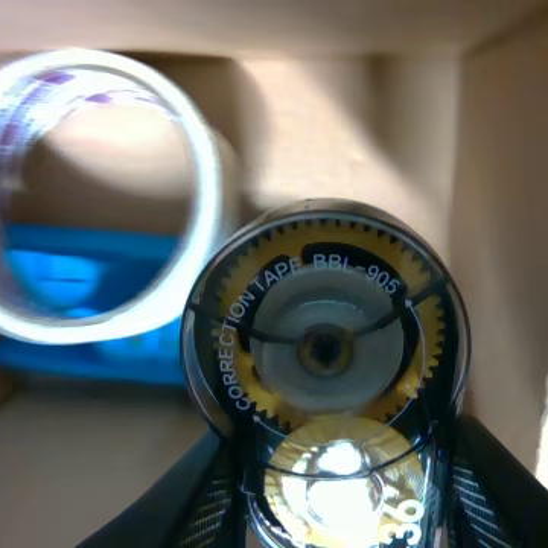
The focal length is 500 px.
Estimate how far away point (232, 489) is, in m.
0.083
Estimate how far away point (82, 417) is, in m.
0.180
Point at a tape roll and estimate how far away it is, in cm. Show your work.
Pixel: (64, 81)
Edges: (47, 52), (92, 341)
Apparent size = √((92 - 47)² + (341 - 52)²) = 292 px
Real size ≈ 9.0 cm
Distance from the camera = focal length · real size / apparent size = 500 · 9.0 / 292 = 15.4 cm
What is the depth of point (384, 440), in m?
0.081
